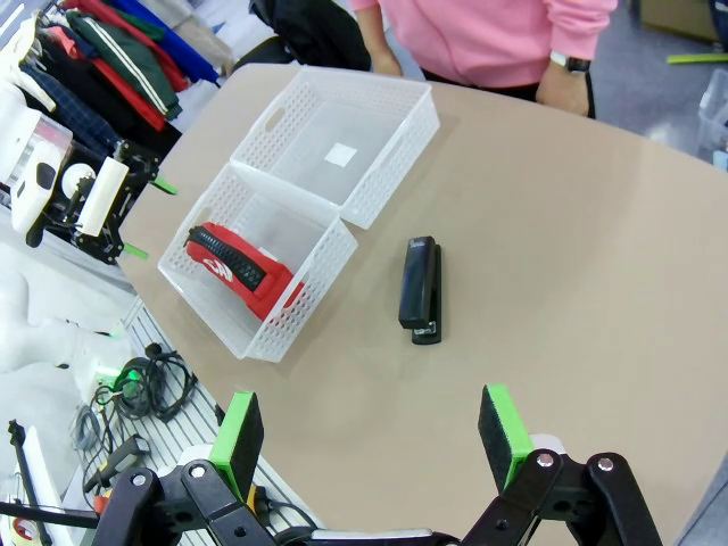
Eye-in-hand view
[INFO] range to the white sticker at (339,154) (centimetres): 63.5
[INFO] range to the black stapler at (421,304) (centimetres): 41.2
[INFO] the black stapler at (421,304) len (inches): 4.6
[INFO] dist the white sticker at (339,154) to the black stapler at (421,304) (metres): 0.330
